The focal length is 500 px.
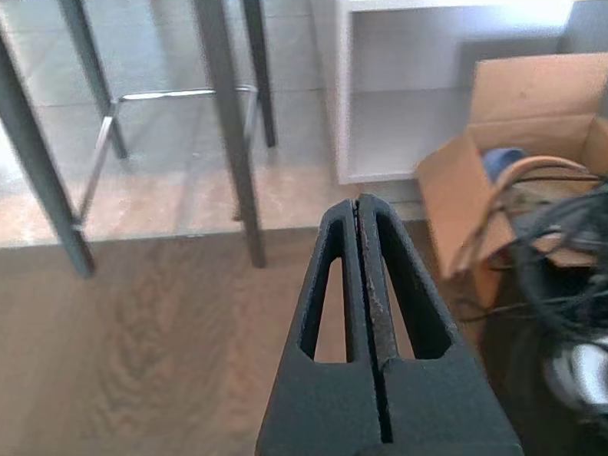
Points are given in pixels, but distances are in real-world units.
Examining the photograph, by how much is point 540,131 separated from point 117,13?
1.816m

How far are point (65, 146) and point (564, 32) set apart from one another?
1.309 m

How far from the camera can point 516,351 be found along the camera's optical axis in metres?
0.577

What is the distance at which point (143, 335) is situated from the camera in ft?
2.969

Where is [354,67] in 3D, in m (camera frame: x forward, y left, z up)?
(1.198, -0.124, 0.389)

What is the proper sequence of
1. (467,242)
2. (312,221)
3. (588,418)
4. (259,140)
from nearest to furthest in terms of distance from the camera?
(588,418), (467,242), (312,221), (259,140)

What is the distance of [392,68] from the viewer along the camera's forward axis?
1199 mm

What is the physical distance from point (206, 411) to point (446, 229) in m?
0.490

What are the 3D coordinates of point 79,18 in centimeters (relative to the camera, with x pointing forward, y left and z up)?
(106.5, 47.6, 44.5)

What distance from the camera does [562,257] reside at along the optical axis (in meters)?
0.598

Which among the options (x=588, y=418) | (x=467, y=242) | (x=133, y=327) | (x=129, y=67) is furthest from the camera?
(x=129, y=67)

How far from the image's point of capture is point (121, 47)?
182.3 cm

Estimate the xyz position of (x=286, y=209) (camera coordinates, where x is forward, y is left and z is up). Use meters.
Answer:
(1.131, 0.037, 0.042)

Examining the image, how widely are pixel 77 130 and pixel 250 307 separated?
85.2 centimetres

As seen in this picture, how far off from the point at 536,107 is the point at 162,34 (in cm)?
147.7

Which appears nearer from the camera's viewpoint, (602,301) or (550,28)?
(602,301)

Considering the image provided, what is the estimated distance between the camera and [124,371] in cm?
85.5

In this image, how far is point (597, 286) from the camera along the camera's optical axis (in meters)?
0.525

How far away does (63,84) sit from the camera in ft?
5.378

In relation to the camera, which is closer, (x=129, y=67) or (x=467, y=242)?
(x=467, y=242)

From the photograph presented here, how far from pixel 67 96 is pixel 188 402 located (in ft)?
3.869

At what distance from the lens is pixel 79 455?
2.477 feet

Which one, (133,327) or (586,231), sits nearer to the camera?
(586,231)
